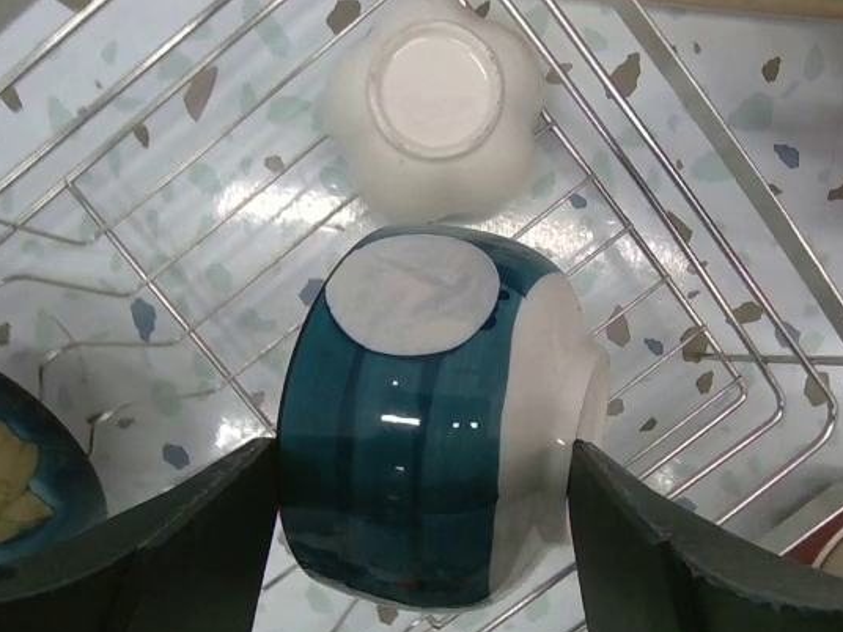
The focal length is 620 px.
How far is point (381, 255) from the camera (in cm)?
15.3
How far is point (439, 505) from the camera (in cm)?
13.3
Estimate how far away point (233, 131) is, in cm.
30.3
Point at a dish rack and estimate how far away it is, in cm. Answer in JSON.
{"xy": [154, 208], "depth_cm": 30.6}
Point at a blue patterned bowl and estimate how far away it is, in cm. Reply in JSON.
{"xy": [444, 389], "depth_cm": 13.3}
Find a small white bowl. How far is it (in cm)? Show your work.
Position in the image: (431, 106)
Edge pixels: (383, 213), (485, 21)
Apparent span = √((485 - 383)² + (213 - 21)²) = 217 px
Real span ≈ 8.7 cm
Depth = focal length × real span / apparent span = 620 × 8.7 / 217 = 24.9 cm
